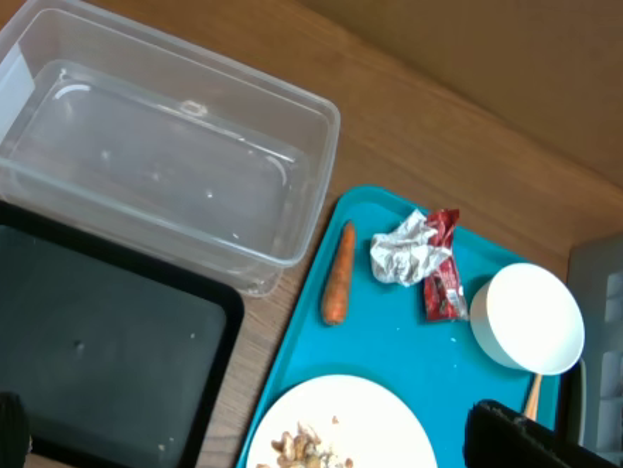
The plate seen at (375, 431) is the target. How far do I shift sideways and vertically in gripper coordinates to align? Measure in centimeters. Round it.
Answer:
It's 12 cm right and 28 cm down in the gripper's frame.
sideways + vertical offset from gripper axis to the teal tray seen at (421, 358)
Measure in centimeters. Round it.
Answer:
Go 19 cm right and 25 cm down.
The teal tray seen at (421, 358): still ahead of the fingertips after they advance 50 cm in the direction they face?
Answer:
no
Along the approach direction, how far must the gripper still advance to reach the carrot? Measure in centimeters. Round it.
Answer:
Estimated 34 cm.
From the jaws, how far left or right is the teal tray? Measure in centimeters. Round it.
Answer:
About 19 cm right.
